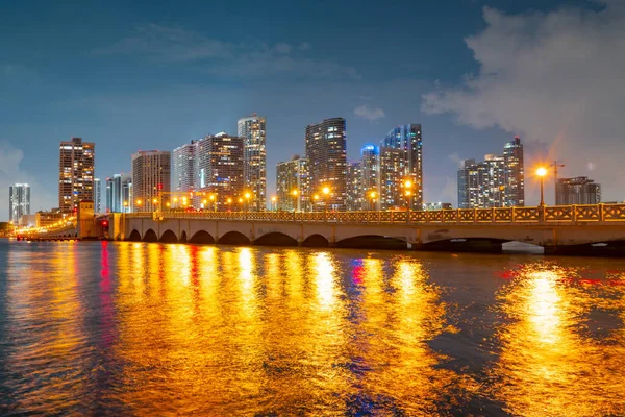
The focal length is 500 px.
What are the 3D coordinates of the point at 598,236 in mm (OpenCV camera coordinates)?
(21545, 2080, 37562)

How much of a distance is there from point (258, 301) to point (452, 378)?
439 inches

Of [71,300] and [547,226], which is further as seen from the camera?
[547,226]

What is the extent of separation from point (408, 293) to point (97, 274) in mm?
21706

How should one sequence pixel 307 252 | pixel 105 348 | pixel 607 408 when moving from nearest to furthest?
pixel 607 408, pixel 105 348, pixel 307 252

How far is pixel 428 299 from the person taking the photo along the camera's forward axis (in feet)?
64.8

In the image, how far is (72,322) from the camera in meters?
15.8

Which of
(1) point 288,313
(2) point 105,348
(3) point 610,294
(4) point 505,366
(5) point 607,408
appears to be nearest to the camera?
(5) point 607,408

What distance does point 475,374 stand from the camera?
32.2ft

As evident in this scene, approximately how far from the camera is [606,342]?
1244 cm

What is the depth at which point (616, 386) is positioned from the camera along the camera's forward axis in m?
9.09

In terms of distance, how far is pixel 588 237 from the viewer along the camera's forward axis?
38594 millimetres

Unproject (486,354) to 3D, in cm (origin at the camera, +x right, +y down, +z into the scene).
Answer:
(396, 332, 1132)

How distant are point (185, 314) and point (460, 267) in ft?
73.7

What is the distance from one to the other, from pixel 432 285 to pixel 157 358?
16083mm

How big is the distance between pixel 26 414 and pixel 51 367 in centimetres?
283

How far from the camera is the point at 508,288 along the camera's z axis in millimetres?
23094

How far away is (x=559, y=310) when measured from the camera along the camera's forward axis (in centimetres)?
1714

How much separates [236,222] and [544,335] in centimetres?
6746

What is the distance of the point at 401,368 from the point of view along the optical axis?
10281mm

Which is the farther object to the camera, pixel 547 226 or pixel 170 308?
pixel 547 226

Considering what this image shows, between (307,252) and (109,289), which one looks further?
(307,252)

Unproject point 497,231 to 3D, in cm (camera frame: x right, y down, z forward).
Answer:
(1612, 204, 4347)
